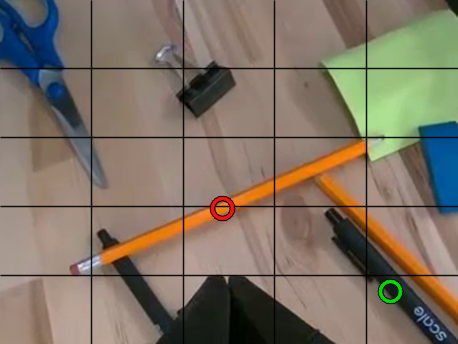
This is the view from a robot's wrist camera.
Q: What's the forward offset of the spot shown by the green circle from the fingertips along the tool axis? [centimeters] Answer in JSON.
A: {"estimate_cm": 10.3}
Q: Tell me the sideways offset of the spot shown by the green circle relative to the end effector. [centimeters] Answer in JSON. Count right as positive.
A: {"right_cm": 9.0}
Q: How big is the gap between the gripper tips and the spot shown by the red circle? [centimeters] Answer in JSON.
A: {"estimate_cm": 14.4}
